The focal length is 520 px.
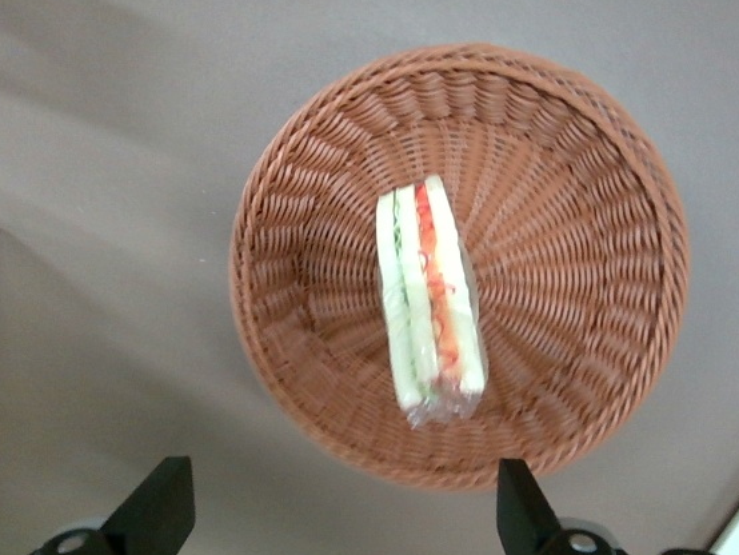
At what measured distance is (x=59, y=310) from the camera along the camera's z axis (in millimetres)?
434

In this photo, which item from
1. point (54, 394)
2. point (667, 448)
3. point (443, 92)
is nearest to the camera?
point (443, 92)

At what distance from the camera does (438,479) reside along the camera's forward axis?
359mm

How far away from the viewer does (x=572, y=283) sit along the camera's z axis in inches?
14.07

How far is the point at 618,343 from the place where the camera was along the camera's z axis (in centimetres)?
34.4

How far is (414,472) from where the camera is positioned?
364 mm

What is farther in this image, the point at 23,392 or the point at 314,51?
the point at 23,392

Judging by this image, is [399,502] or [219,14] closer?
[219,14]

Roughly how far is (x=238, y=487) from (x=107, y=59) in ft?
1.162

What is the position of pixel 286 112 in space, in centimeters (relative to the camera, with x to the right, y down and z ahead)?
(-6.0, -11.8, 37.9)

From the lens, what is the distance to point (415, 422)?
0.277m

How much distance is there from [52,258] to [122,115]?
131 mm

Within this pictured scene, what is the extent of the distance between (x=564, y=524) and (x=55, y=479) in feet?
1.478

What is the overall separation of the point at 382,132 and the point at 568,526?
34.7cm

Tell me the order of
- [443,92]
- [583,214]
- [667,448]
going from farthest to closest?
[667,448] > [583,214] > [443,92]

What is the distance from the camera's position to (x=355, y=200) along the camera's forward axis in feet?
1.222

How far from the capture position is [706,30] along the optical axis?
0.332 metres

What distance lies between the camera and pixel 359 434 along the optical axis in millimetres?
378

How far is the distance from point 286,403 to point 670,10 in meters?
0.365

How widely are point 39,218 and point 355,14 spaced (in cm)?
29.2

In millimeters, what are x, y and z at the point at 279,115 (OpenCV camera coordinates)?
(-64, -116, 380)

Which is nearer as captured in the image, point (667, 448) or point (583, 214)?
point (583, 214)

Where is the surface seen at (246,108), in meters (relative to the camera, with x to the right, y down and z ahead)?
(-0.089, -0.122, 0.382)
